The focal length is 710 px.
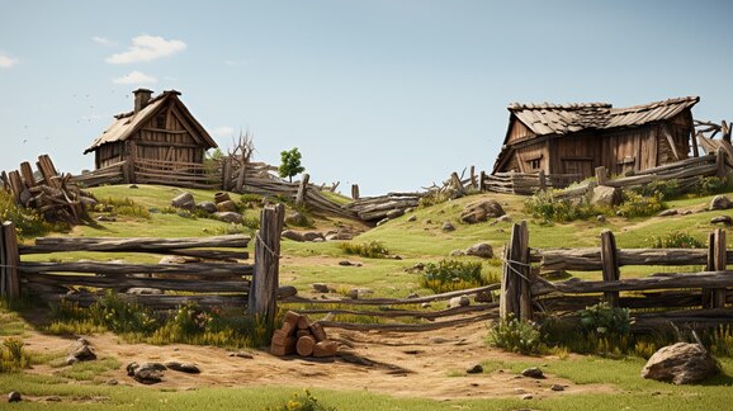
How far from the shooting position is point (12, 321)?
39.4ft

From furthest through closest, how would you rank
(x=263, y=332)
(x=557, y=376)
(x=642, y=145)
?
1. (x=642, y=145)
2. (x=263, y=332)
3. (x=557, y=376)

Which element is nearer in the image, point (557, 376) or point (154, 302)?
point (557, 376)

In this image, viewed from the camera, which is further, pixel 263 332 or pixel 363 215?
pixel 363 215

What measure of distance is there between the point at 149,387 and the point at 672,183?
23597mm

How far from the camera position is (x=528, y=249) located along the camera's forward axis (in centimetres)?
1177

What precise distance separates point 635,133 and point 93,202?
80.1ft

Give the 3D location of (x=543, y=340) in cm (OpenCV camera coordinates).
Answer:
(283, 216, 1129)

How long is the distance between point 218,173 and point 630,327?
30.3m

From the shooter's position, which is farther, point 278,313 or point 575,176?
point 575,176

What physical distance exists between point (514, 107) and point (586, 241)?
18817 mm

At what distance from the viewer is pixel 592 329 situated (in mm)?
11255

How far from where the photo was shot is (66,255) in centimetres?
1801

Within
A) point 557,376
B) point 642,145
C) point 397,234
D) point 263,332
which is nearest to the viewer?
point 557,376

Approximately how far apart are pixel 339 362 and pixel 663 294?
18.1ft

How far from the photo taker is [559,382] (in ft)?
29.9

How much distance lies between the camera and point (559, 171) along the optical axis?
35572 mm

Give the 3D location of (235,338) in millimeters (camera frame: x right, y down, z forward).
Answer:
(-2099, 2120, 11330)

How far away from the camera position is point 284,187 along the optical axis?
3751 centimetres

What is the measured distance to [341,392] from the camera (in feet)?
27.4

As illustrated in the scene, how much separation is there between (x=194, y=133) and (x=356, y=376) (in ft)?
109

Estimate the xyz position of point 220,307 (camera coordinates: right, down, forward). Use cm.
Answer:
(-255, 178, 1233)

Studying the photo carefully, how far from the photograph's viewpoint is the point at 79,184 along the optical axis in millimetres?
33719
